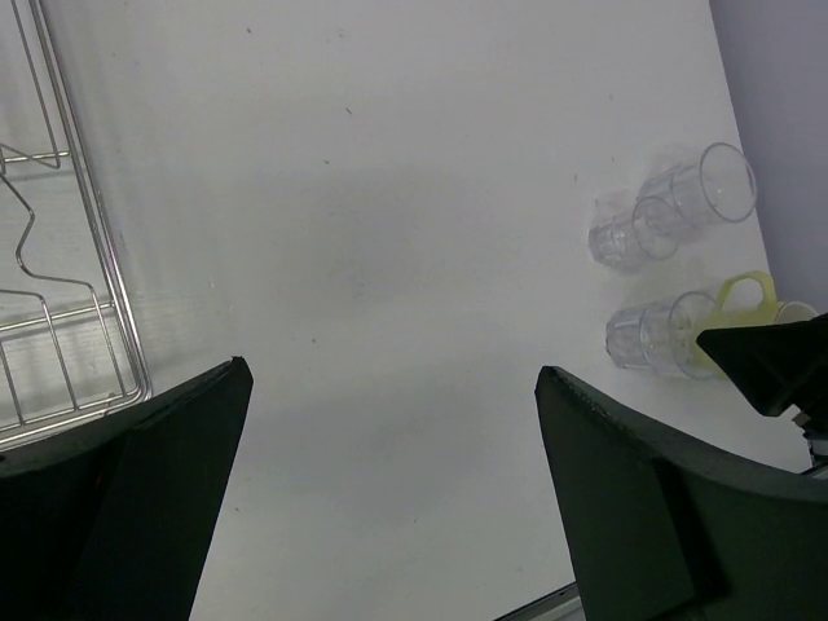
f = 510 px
Prompt: Is the gripper more to the left than the dish rack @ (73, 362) is? Write 1 for yes and 0 for no.
Response: 0

Prompt: 7.5 centimeters forward along the gripper axis — would that still leave it short of the dish rack? Write 1 for yes and 0 for no.
Response: 1

